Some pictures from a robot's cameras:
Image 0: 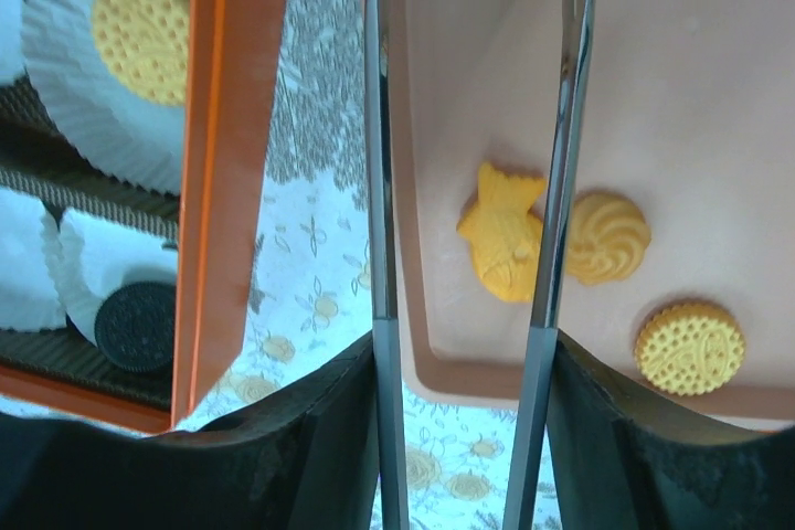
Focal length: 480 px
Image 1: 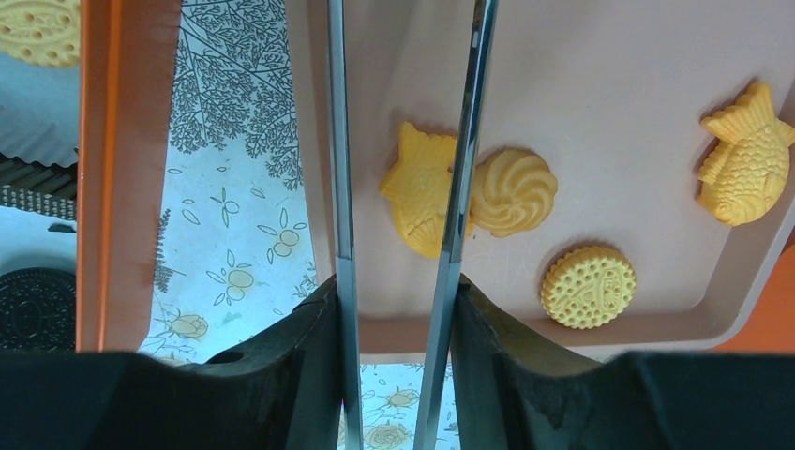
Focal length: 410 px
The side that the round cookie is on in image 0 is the right.
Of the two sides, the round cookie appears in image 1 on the right.
